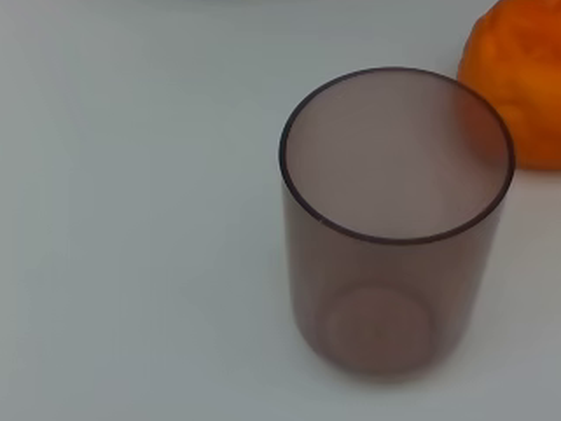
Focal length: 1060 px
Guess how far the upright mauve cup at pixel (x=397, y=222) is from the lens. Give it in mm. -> 397 mm
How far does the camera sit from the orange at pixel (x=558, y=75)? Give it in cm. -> 42.2 cm
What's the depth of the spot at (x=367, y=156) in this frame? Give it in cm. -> 38.0 cm
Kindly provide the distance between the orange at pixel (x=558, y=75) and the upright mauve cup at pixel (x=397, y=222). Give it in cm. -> 8.9 cm
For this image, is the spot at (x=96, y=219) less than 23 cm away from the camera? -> no
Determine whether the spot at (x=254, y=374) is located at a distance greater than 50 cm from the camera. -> no
